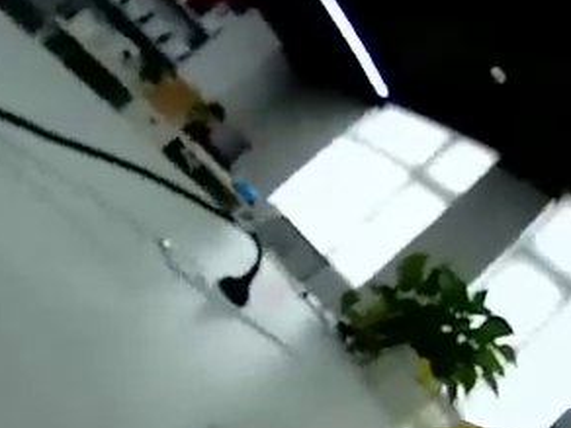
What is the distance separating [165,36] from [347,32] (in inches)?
80.33

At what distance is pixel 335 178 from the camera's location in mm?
4064

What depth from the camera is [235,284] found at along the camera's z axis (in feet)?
1.265

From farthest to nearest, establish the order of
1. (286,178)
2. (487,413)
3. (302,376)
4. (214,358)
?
(286,178) > (487,413) > (302,376) > (214,358)

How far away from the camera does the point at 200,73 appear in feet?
15.208

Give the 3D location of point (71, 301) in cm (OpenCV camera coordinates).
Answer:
(-9.3, 3.5, 15.9)

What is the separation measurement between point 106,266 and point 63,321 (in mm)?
77

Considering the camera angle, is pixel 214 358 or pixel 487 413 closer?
pixel 214 358

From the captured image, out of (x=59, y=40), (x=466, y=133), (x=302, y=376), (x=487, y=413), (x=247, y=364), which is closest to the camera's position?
(x=247, y=364)

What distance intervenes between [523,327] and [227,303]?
8.353ft

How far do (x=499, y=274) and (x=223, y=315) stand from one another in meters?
2.750

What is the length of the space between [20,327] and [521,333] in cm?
276.1

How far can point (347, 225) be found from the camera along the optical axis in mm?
3607

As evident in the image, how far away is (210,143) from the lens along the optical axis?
325.2cm

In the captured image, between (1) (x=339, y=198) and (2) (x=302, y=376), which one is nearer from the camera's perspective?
(2) (x=302, y=376)

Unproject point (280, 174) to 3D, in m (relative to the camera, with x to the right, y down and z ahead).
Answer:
(-0.050, -0.435, 4.536)

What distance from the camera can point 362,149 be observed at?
4147 mm

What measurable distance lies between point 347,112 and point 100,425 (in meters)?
4.816

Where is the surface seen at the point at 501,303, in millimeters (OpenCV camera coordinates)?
(1469, 533, 2448)

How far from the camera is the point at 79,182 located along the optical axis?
0.937ft

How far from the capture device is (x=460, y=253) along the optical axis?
2.839m

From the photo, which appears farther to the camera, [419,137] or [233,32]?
[233,32]

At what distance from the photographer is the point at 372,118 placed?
4.394 m
